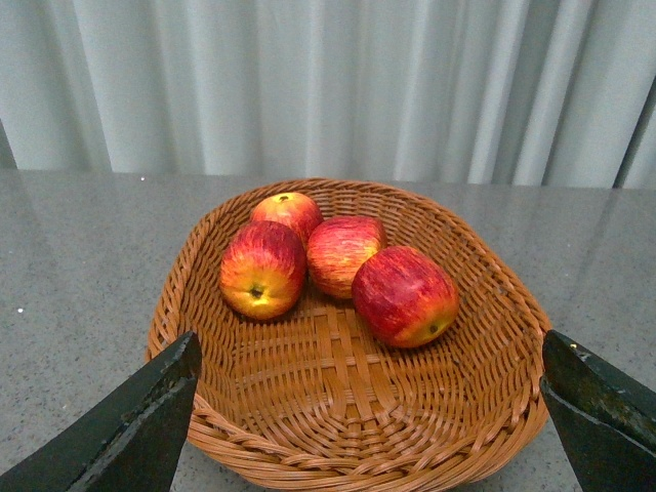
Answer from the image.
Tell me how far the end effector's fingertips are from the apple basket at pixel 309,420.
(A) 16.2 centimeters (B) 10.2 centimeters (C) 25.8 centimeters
(A) 16.2 centimeters

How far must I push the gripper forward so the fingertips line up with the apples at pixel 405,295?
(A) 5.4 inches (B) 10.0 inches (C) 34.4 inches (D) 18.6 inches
(A) 5.4 inches

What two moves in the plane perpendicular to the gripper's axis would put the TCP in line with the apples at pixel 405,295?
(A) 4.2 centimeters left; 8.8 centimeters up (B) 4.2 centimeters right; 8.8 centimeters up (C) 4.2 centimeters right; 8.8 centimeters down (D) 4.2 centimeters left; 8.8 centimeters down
(C) 4.2 centimeters right; 8.8 centimeters down

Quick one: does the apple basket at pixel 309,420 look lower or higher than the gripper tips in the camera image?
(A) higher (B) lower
(B) lower

